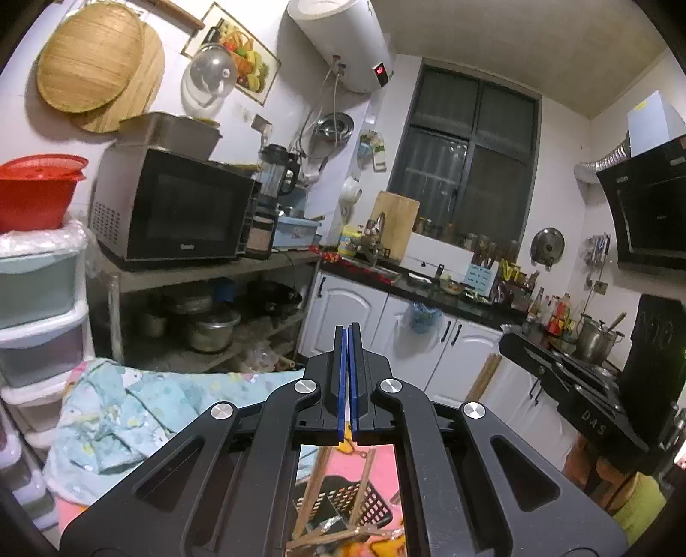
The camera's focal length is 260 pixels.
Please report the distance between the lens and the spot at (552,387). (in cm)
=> 11.6
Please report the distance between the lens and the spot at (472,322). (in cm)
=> 131.2
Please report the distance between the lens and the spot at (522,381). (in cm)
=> 102.1
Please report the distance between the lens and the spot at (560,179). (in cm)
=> 147.4
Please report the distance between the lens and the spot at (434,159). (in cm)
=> 196.8
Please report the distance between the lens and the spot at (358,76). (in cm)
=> 135.5
